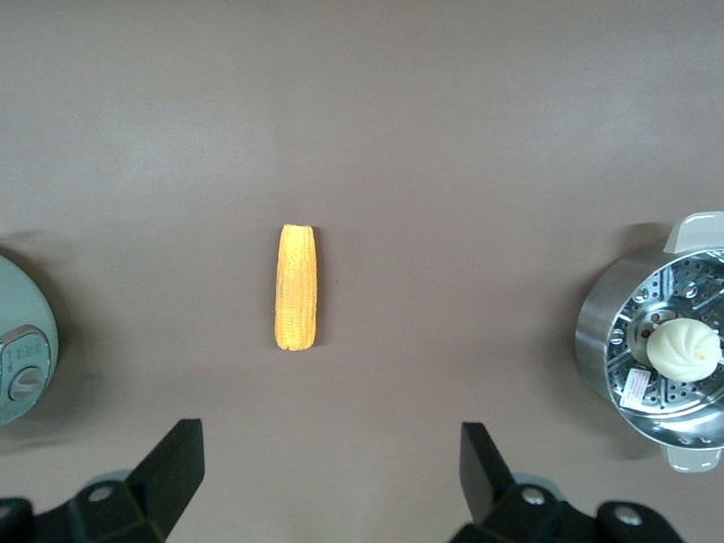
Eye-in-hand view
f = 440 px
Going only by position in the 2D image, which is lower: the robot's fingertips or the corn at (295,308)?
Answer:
the robot's fingertips
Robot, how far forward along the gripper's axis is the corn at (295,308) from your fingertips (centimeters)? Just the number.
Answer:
35.8
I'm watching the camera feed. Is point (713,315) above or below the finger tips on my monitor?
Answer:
above
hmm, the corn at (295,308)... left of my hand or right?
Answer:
left
